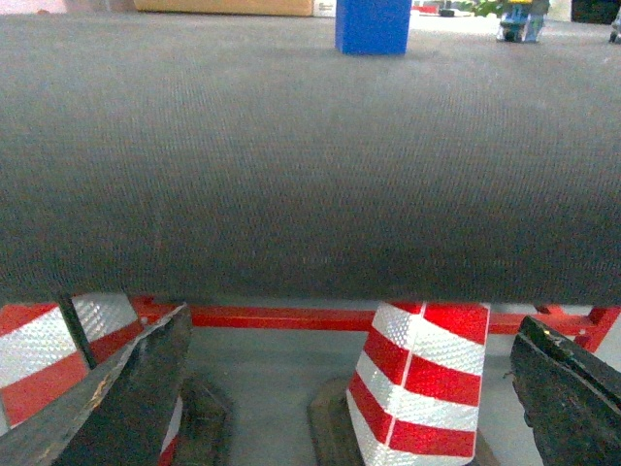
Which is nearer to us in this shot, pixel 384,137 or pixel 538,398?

pixel 538,398

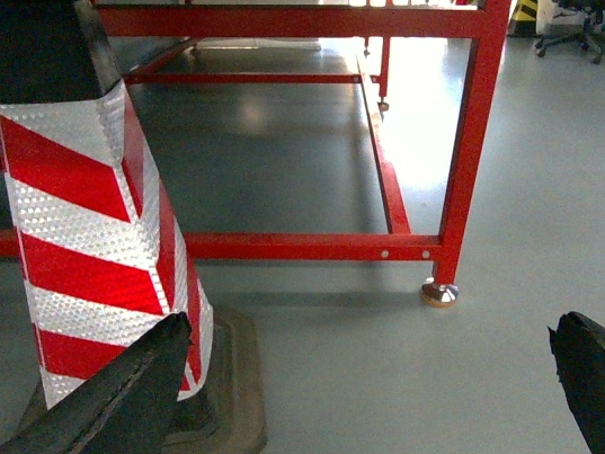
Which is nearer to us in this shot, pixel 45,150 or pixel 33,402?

pixel 45,150

